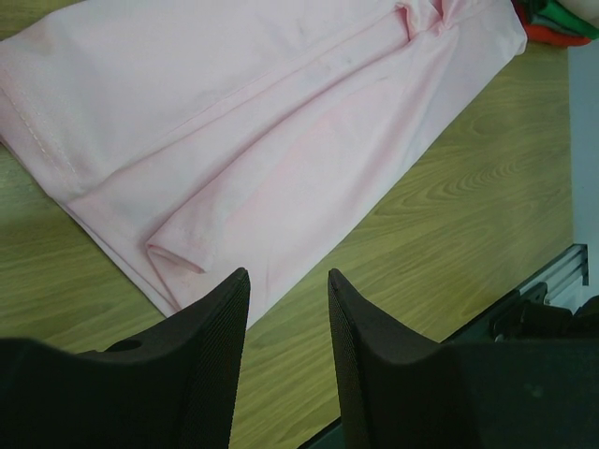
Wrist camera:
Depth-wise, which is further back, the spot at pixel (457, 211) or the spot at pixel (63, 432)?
The spot at pixel (457, 211)

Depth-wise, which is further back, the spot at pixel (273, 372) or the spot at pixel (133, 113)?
The spot at pixel (273, 372)

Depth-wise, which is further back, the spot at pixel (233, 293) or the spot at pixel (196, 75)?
The spot at pixel (196, 75)

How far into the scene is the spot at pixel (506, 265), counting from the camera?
Approx. 56 cm

